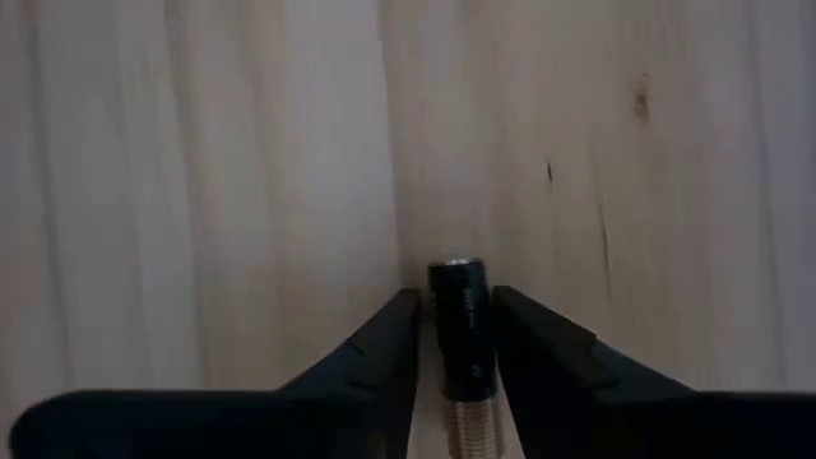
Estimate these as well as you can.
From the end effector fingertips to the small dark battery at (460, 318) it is 1.7 cm.
